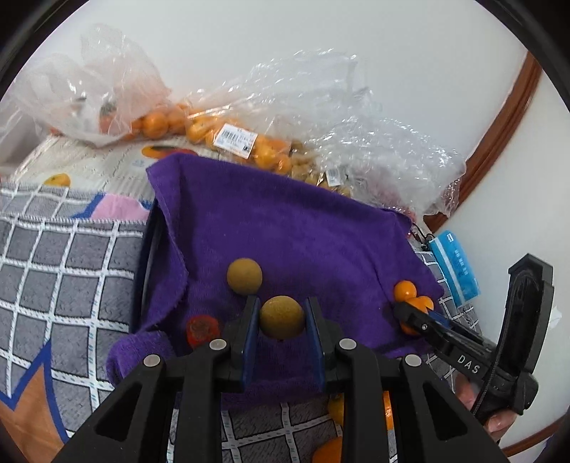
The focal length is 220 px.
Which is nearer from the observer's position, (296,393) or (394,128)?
(296,393)

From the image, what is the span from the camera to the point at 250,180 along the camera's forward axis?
22.5 centimetres

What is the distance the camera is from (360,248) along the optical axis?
27.7 centimetres

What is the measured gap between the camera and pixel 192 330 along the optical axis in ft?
0.367

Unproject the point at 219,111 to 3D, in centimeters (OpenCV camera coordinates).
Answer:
(-8.9, -19.6, 26.2)

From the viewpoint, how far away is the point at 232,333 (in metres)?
0.084

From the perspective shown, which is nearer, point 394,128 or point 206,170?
point 206,170

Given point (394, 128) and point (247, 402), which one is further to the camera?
point (394, 128)

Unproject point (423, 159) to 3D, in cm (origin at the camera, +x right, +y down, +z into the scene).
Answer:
(20.6, -12.8, 25.0)

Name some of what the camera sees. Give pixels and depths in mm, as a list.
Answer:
- purple towel [285,228]: 235 mm
- small brown round fruit [282,316]: 106 mm
- small red fruit [202,329]: 114 mm

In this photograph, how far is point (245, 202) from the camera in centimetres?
22.7

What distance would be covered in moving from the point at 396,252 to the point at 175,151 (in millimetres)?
343

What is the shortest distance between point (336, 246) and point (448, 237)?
0.297 meters

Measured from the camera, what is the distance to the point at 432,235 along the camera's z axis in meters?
0.471

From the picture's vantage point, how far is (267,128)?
0.928 feet

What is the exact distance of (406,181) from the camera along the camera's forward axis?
310mm

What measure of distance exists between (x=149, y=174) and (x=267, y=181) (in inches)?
4.92

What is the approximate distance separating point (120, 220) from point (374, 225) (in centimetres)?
32.2
